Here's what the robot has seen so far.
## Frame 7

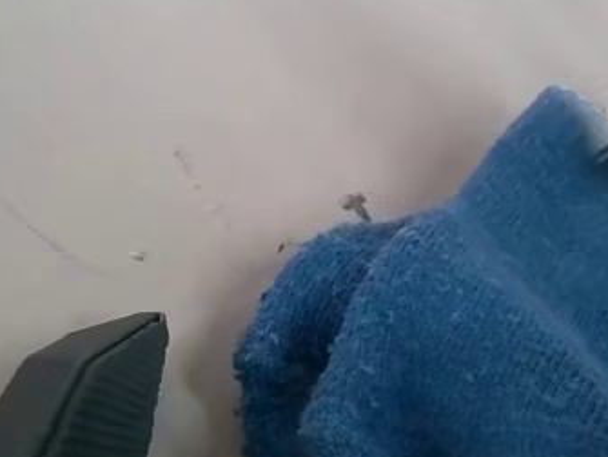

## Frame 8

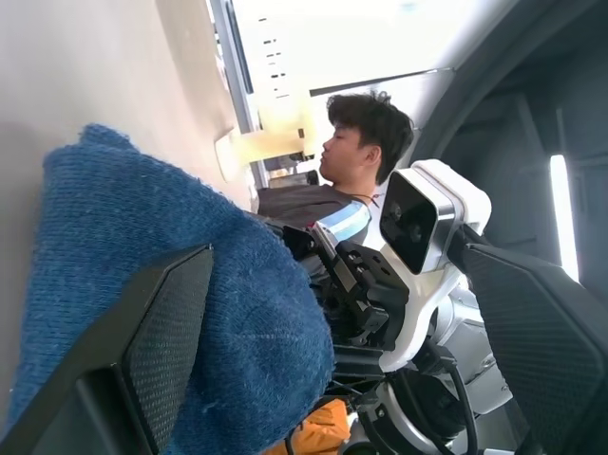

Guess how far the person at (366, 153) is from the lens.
36.7 inches.
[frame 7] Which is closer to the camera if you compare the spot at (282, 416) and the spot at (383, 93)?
The spot at (282, 416).
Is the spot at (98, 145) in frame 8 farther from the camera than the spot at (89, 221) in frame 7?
No.
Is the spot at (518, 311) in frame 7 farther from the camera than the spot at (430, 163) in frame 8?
No.
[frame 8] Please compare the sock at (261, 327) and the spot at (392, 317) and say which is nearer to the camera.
The sock at (261, 327).
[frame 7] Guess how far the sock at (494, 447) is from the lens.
4.1 inches.
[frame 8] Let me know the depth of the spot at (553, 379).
2.5 inches.
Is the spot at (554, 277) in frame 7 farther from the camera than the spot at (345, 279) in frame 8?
No.
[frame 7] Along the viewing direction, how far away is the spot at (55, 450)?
2.6 inches.
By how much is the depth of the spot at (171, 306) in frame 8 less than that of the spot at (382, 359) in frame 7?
1.0 inches.
